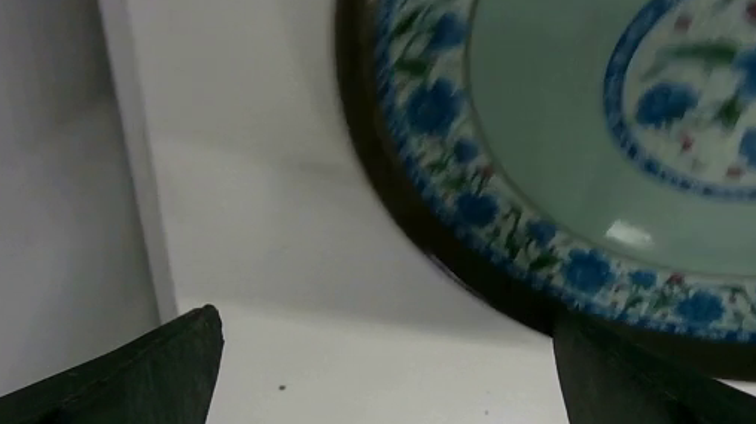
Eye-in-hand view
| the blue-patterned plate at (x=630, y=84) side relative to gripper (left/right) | Right |
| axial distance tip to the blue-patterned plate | 0.7 inches |
